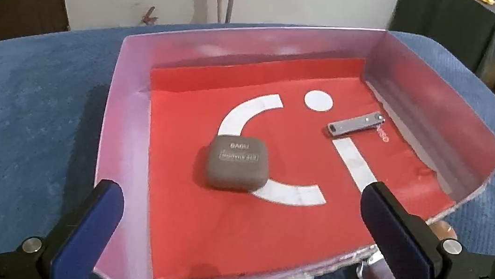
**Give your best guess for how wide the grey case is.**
about 4.8 centimeters

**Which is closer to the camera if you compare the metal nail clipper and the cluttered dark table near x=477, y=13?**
the metal nail clipper

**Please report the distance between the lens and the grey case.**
about 21.9 centimeters

